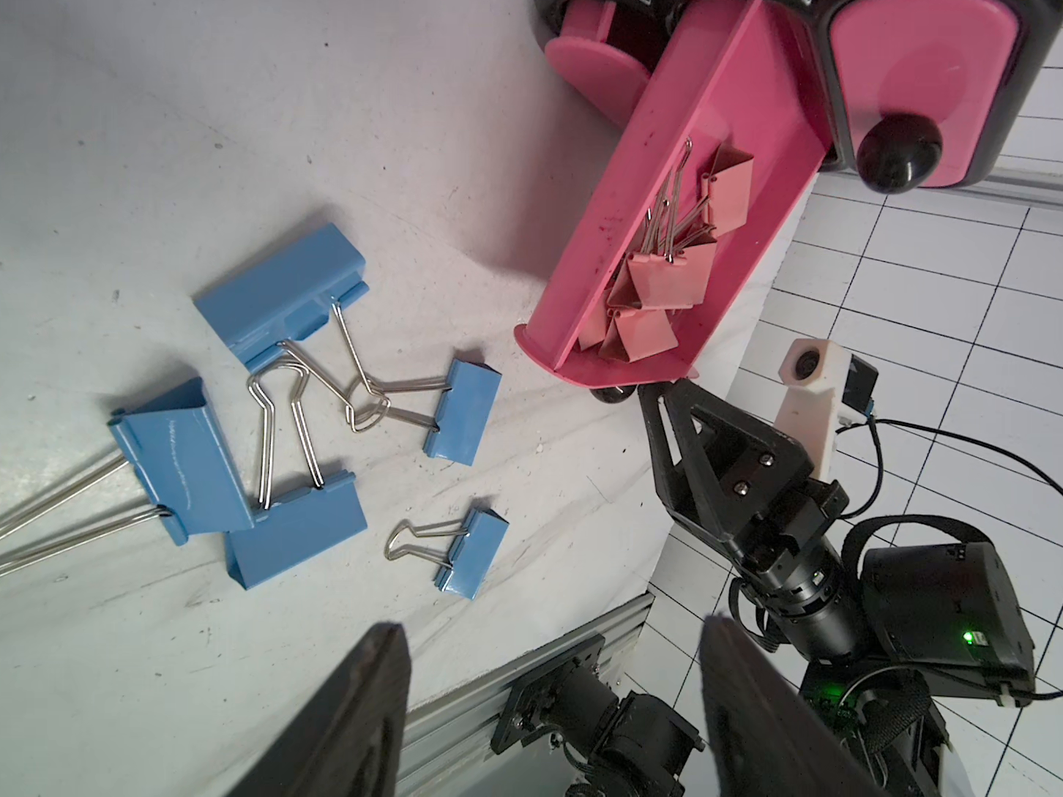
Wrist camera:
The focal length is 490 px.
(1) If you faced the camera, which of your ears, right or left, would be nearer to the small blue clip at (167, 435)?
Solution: right
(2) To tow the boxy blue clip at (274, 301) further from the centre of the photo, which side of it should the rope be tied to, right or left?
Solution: left
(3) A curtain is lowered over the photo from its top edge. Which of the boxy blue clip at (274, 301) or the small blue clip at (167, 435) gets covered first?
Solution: the boxy blue clip
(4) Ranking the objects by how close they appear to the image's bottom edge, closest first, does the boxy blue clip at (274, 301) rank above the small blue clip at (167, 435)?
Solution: no
